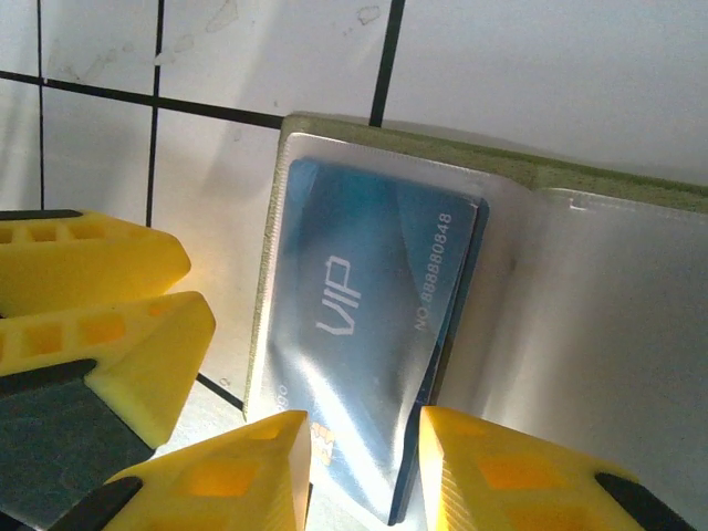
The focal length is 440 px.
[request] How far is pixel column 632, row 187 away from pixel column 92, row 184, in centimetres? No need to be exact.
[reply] 21cm.
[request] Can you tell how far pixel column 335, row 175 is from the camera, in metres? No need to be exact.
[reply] 0.11m.
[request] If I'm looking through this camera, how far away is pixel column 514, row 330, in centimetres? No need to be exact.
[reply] 9cm.
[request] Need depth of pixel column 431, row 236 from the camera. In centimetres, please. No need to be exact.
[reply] 10cm.
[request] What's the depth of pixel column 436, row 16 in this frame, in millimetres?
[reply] 100mm.
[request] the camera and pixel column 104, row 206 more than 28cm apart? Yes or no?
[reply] No.
